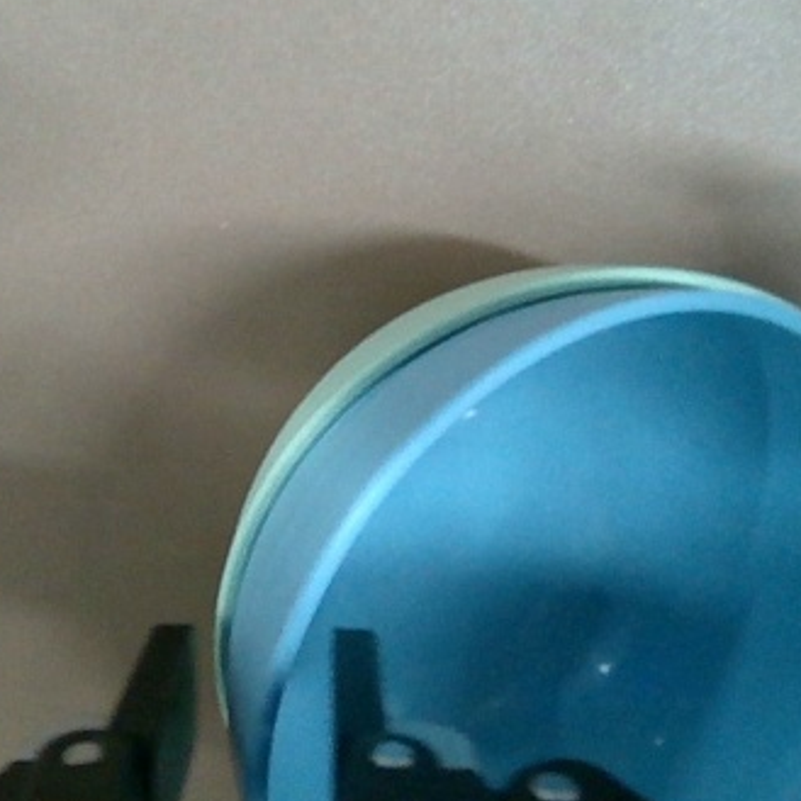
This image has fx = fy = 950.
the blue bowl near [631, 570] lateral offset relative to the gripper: right by 8.0 cm
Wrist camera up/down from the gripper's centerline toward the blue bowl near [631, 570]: up
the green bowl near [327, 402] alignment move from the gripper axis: right by 1.1 cm and up by 5.5 cm
